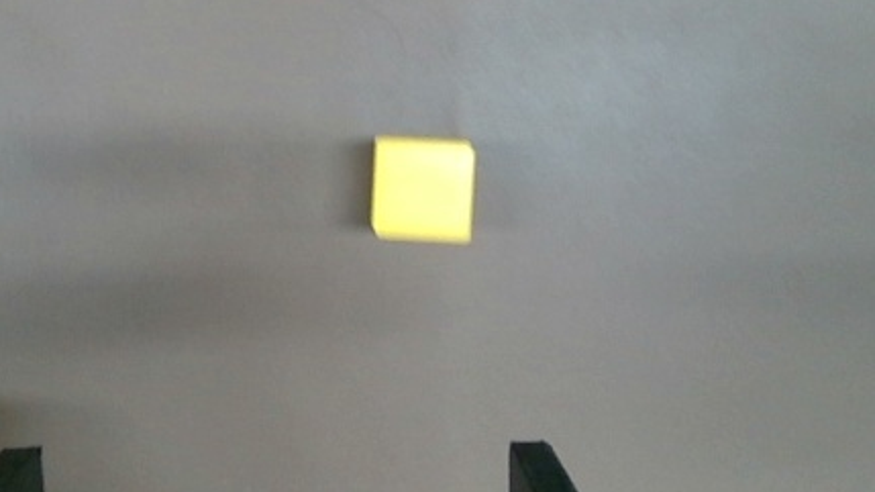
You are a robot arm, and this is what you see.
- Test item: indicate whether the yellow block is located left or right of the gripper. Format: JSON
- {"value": "right"}
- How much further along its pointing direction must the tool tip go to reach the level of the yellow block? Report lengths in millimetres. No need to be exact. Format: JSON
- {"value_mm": 242}
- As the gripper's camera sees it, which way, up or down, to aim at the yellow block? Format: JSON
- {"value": "up"}
